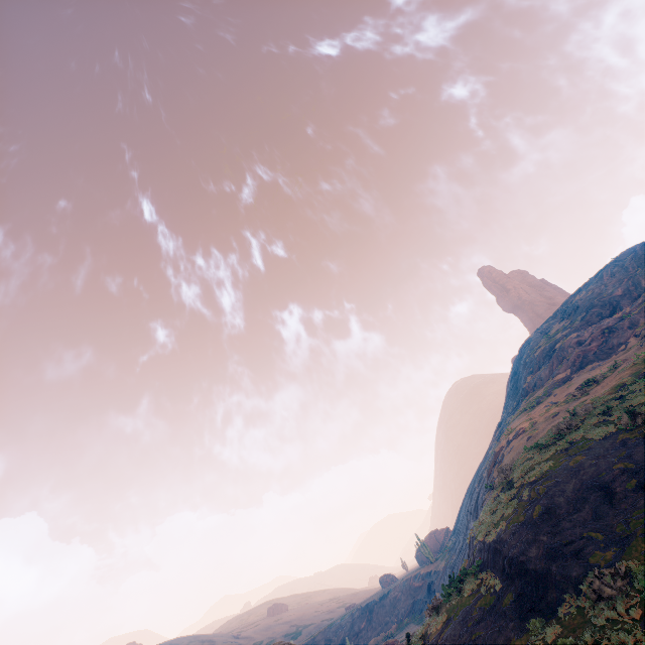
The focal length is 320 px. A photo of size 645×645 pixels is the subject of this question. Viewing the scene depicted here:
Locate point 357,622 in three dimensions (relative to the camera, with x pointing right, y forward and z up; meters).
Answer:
(5.37, 49.84, -46.34)

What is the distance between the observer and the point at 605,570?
911cm

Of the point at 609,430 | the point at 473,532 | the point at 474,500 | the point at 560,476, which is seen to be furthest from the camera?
the point at 474,500

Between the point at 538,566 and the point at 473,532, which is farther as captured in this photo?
the point at 473,532

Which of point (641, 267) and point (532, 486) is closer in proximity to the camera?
point (532, 486)

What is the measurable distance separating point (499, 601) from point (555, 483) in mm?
5181

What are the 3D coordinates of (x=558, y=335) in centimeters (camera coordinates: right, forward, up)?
(3220, 4394, -172)

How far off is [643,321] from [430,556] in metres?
42.0

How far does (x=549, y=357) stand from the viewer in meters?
40.6

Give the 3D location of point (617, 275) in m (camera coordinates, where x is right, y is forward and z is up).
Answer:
(40.19, 43.97, 6.39)

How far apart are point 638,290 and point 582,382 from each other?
1858 centimetres

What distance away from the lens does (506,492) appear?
1546cm

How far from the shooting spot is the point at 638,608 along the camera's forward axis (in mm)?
8055

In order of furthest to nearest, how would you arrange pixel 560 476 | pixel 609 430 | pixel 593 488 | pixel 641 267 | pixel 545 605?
pixel 641 267
pixel 609 430
pixel 560 476
pixel 593 488
pixel 545 605

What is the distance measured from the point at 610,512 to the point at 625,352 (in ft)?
79.2

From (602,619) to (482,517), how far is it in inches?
358

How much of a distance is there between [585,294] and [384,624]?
57058 millimetres

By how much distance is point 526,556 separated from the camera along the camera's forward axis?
11.7 meters

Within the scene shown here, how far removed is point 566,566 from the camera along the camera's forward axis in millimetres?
10500

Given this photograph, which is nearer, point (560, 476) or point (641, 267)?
point (560, 476)

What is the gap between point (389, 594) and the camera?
2005 inches

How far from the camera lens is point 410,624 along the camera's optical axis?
43.0m

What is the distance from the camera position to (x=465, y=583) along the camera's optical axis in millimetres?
13250
